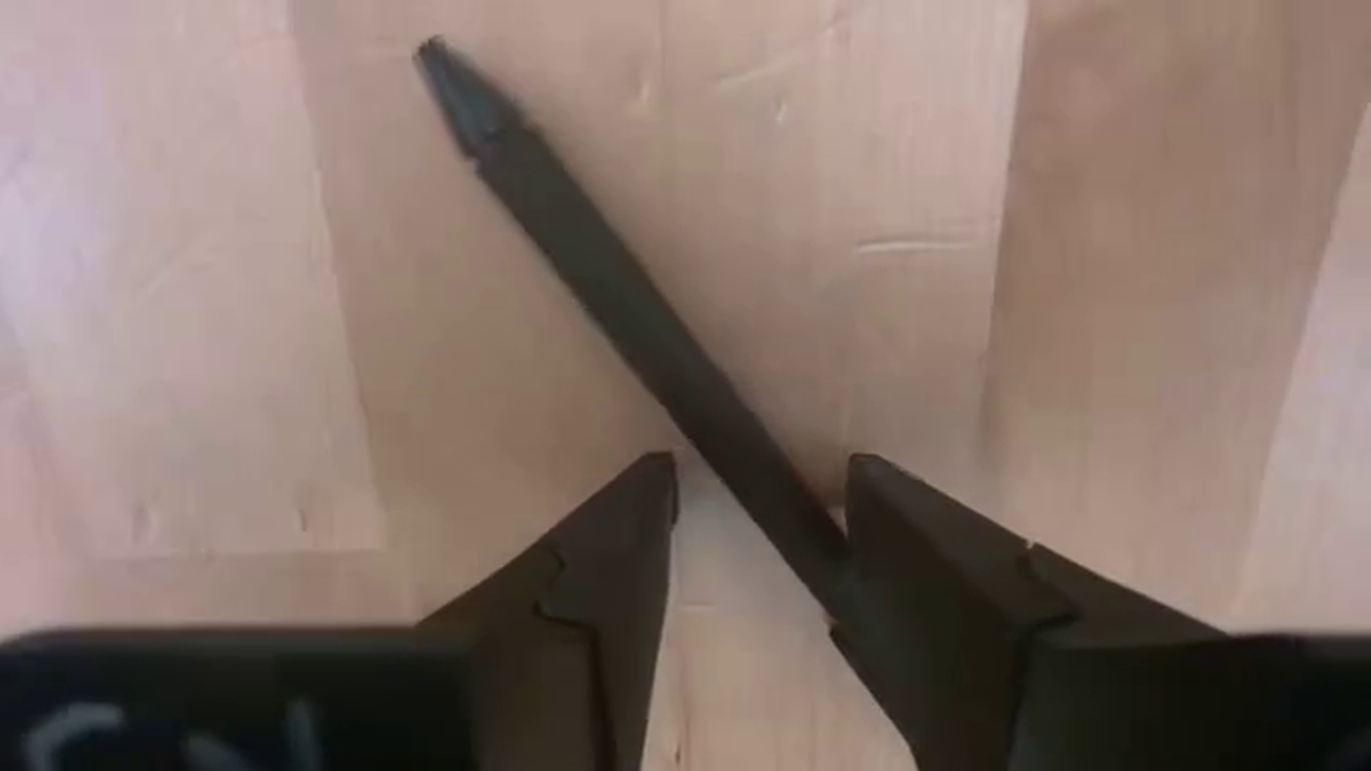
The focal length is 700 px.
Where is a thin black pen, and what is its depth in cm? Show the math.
Pixel: (641, 322)
Edges: (426, 44), (839, 588)
Size in pixels = sqrt((839 - 426)**2 + (588 - 44)**2) = 683 px
Real size ~ 8.7 cm
Depth = focal length * real size / size in pixels = 700 * 8.7 / 683 = 8.9 cm
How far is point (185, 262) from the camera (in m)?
0.084
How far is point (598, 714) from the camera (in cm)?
7.2
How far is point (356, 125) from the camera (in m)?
0.080
